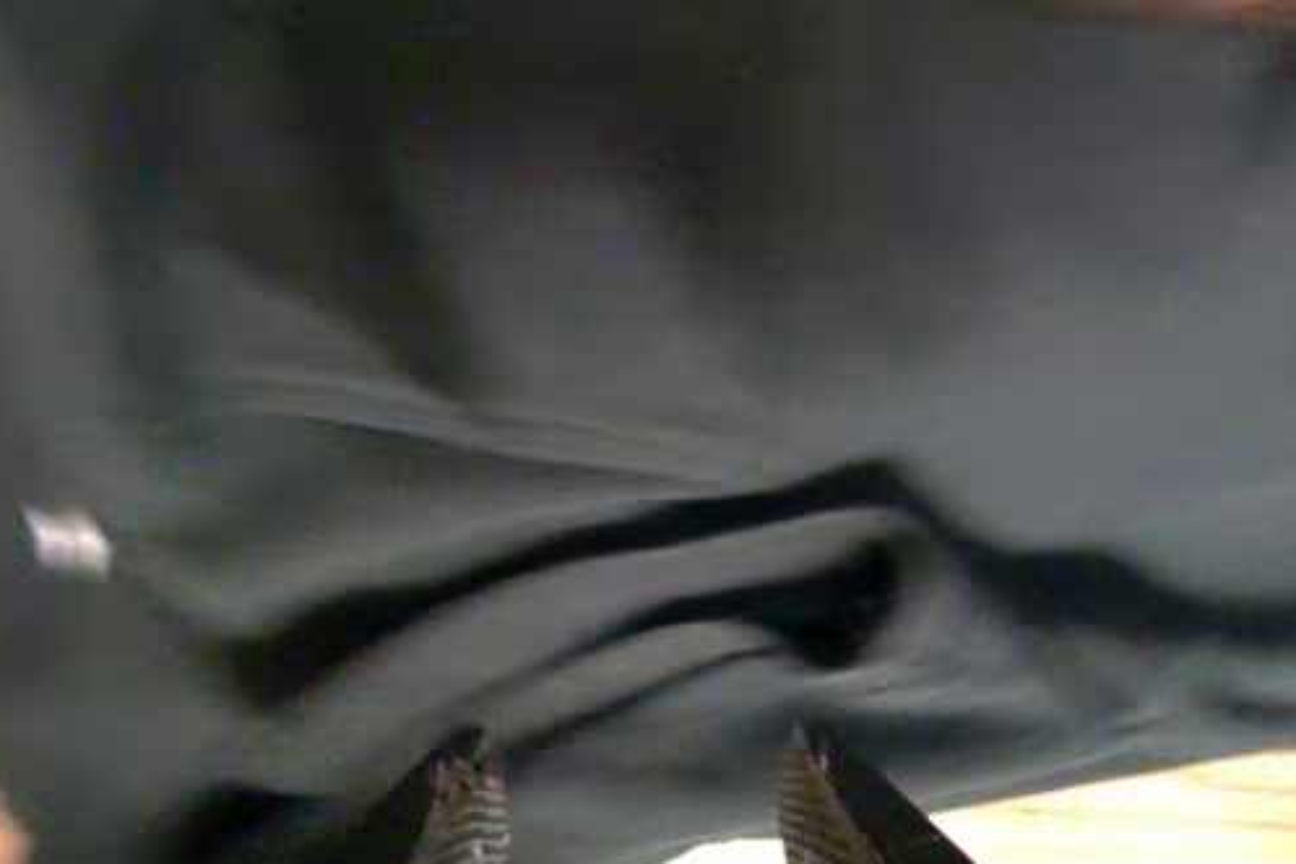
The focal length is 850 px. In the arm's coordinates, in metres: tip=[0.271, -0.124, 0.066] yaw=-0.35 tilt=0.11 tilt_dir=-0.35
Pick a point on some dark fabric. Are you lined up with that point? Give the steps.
Dark fabric: at (651, 376)
Where the gripper would land: (595, 455)
Offset right in the image ≈ 0.011 m
Offset up in the image ≈ 0.017 m
Image right, in the arm's axes = (cos(yaw), sin(yaw)) = (cos(-0.35), sin(-0.35)) = (0.939, -0.343)
Image up, in the arm's axes = (-sin(yaw), cos(yaw)) = (0.343, 0.939)
Move = offset right × image right + offset up × image up = 0.011 × (0.939, -0.343) + 0.017 × (0.343, 0.939) = (0.016, 0.012) m
Goal = tip + move = (0.271, -0.124) + (0.016, 0.012) = (0.287, -0.112) m
Length of the move = √(0.016² + 0.012²) = 0.02000 m
Lined up (within 0.02 m)? 0.02000 ≥ 0.02, so no
